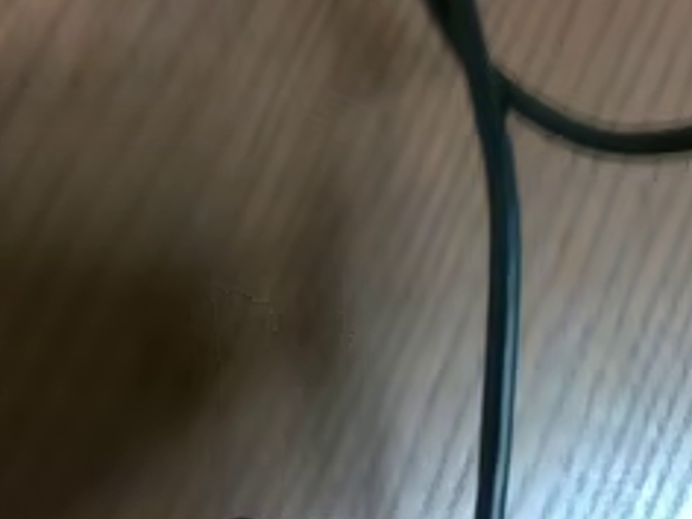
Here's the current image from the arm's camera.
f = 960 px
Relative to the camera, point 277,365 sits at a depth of 0.16 m.
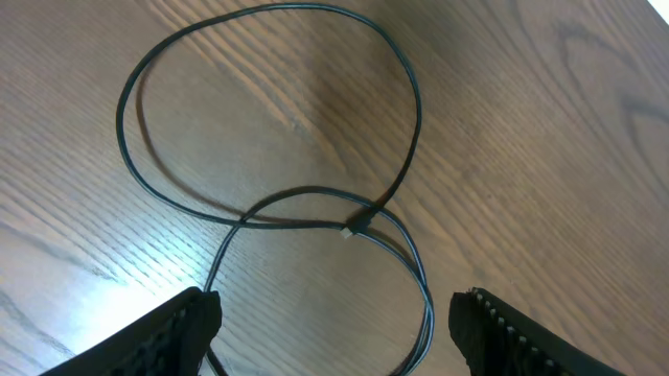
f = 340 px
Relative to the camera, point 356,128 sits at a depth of 0.30 m.
